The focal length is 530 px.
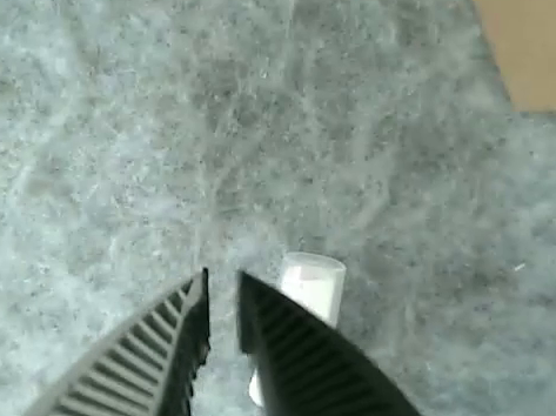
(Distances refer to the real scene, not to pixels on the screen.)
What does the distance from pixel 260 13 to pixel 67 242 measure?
0.276ft

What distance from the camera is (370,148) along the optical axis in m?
0.144

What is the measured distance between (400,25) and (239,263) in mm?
77

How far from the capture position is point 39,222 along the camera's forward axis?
15.3 centimetres

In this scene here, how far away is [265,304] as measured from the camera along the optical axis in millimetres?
119

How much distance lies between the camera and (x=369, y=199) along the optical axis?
146 mm

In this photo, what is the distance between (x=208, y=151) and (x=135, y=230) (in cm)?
3.2

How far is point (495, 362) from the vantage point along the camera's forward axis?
151mm

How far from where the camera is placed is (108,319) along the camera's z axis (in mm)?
156

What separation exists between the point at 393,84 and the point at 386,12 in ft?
0.059

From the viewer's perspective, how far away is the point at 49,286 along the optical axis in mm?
156

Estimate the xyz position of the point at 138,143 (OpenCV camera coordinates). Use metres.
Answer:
(-0.039, -0.018, 0.147)

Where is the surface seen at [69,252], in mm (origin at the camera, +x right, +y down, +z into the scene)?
(-61, 13, 154)

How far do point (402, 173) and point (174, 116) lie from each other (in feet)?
0.210

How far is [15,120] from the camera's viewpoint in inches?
5.87

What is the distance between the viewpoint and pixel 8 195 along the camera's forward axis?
15.2 centimetres

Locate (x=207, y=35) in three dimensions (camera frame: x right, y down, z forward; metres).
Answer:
(-0.019, -0.045, 0.142)

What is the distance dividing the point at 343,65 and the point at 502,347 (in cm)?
9.0
